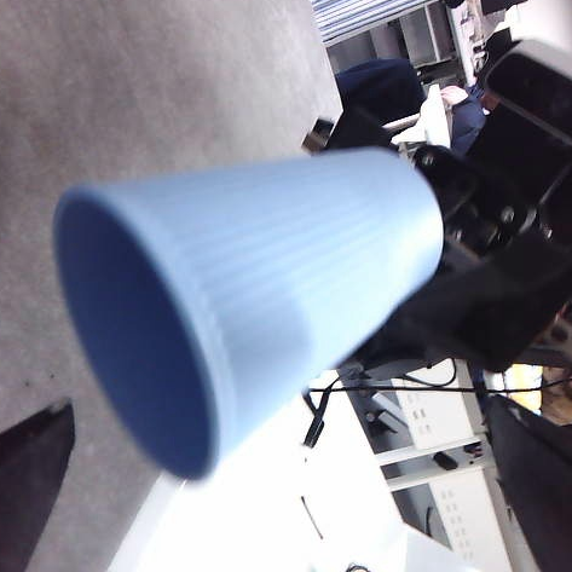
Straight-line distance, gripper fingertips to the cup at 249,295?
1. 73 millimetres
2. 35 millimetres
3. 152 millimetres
2
